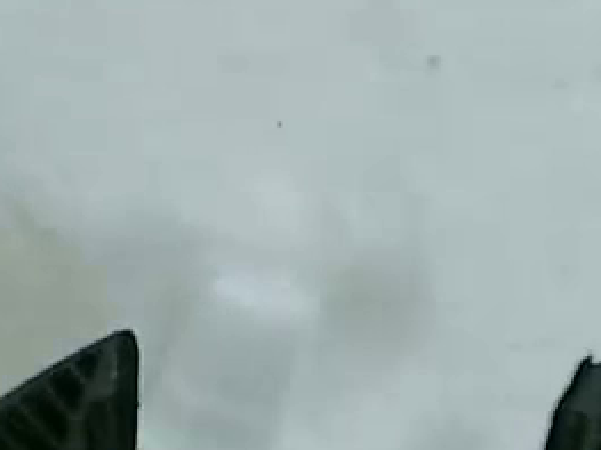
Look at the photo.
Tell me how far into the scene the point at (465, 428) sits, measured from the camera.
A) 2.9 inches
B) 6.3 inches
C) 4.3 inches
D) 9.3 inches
B
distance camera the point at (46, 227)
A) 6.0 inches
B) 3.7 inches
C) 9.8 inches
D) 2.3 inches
A
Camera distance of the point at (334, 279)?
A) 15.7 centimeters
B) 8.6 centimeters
A
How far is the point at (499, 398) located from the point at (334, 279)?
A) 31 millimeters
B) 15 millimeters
A
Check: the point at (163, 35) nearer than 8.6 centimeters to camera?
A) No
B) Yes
A
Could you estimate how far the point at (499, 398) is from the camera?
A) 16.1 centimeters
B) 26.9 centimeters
A
